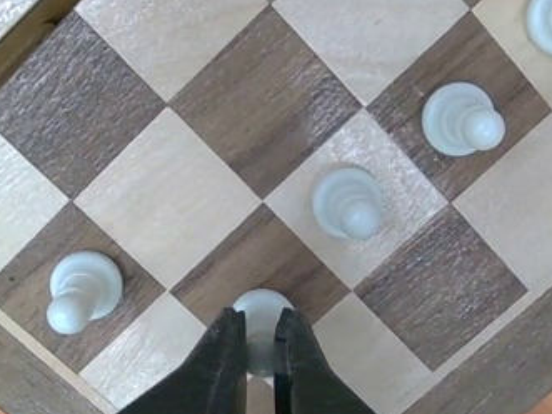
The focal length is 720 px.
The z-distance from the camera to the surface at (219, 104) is 157 mm.
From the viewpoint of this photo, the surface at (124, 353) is 169 mm away.
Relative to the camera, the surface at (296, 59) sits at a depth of 155 mm.
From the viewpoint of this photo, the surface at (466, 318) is 170 mm away.
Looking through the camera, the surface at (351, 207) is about 151 mm away.
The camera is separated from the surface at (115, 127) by 157 mm.
